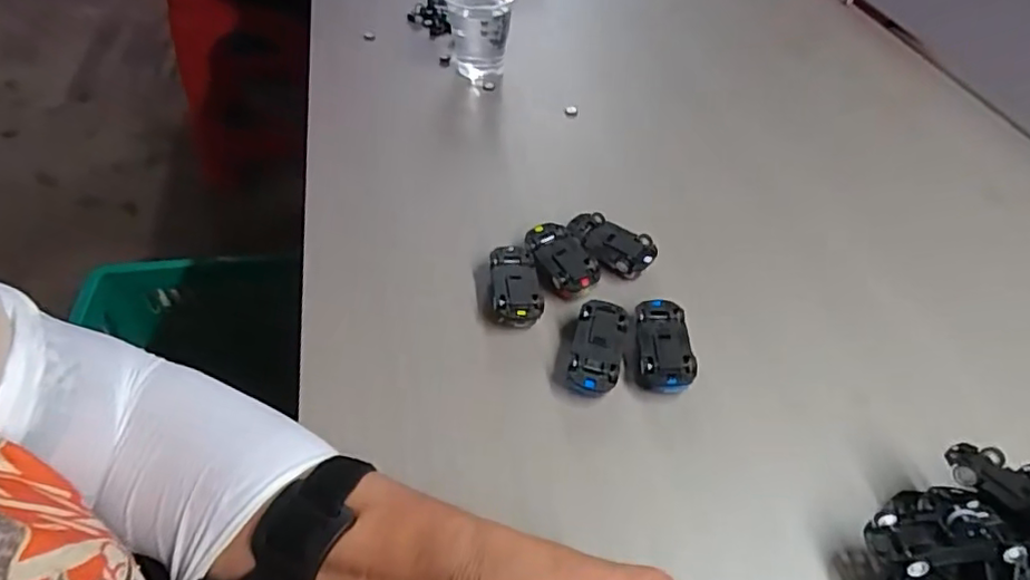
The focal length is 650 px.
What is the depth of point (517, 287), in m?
0.413
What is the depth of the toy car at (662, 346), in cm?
38.8
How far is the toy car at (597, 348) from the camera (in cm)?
38.7
